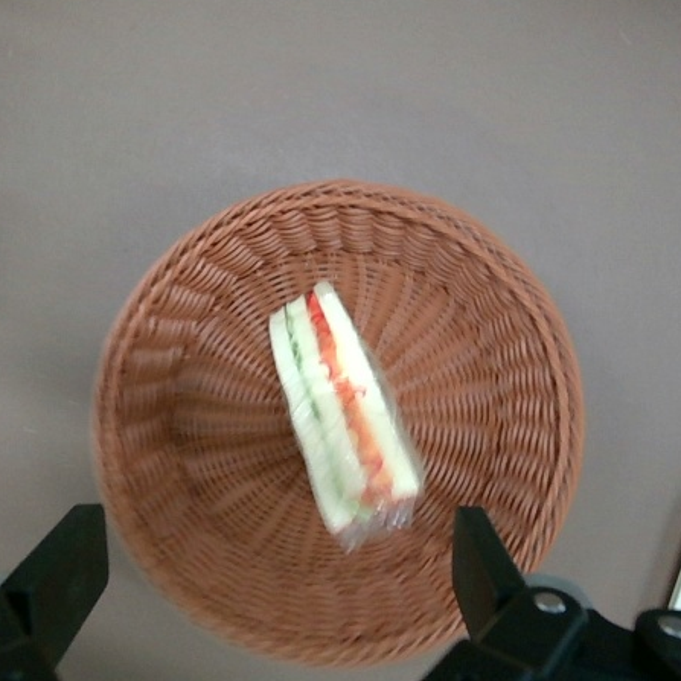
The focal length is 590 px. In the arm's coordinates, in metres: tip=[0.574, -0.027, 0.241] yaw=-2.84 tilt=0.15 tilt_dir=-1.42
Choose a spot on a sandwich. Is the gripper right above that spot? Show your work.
Sandwich: at (335, 409)
Where the gripper would land: (298, 419)
Error right in the picture ≈ 0.021 m
Error up in the picture ≈ 0.006 m
Picture right, in the arm's axes = (cos(yaw), sin(yaw)) = (cos(-2.84), sin(-2.84)) = (-0.955, -0.297)
Picture up, in the arm's axes = (-sin(yaw), cos(yaw)) = (0.297, -0.955)
Move = error right × picture right + error up × picture up = 0.021 × (-0.955, -0.297) + 0.006 × (0.297, -0.955) = (-0.018, -0.012) m
New position = tip + move = (0.574, -0.027) + (-0.018, -0.012) = (0.556, -0.039) m
Distance to move = √((-0.018)² + (-0.012)²) = 0.022 m
Lined up (within 0.02 m)? 0.022 ≥ 0.02, so no
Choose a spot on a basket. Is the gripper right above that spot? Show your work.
Basket: at (180, 456)
Where the gripper would land: (298, 419)
Error right in the picture ≈ -0.081 m
Error up in the picture ≈ -0.037 m
Picture right, in the arm's axes = (cos(yaw), sin(yaw)) = (cos(-2.84), sin(-2.84)) = (-0.955, -0.297)
Picture up, in the arm's axes = (-sin(yaw), cos(yaw)) = (0.297, -0.955)
Move = error right × picture right + error up × picture up = -0.081 × (-0.955, -0.297) + (-0.037) × (0.297, -0.955) = (0.066, 0.059) m
New position = tip + move = (0.574, -0.027) + (0.066, 0.059) = (0.640, 0.032) m
Distance to move = √(0.066² + 0.059²) = 0.089 m
Lined up (within 0.02 m)? 0.089 ≥ 0.02, so no
